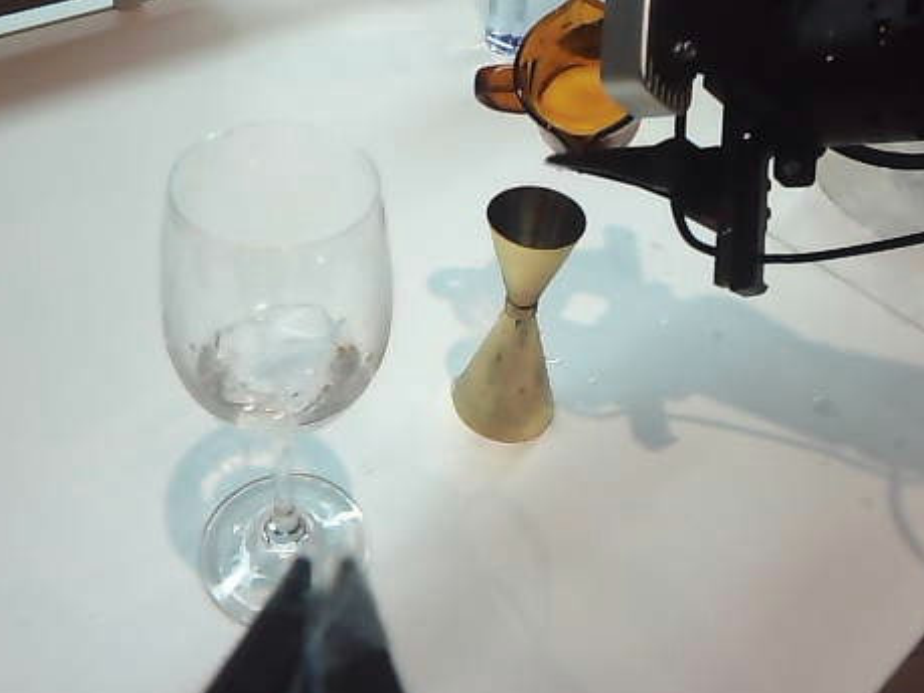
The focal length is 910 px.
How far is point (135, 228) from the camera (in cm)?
55.9
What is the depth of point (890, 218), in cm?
60.4
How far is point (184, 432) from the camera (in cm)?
44.7
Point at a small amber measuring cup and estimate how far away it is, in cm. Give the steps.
Location: (548, 83)
Edges: (533, 27), (567, 150)
Size in the image = sqrt((567 - 533)**2 + (150 - 27)**2) = 128 px
True size ~ 5.6 cm
Depth = focal length * true size / size in the image = 910 * 5.6 / 128 = 39.8 cm
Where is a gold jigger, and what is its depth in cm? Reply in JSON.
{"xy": [504, 403], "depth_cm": 44.9}
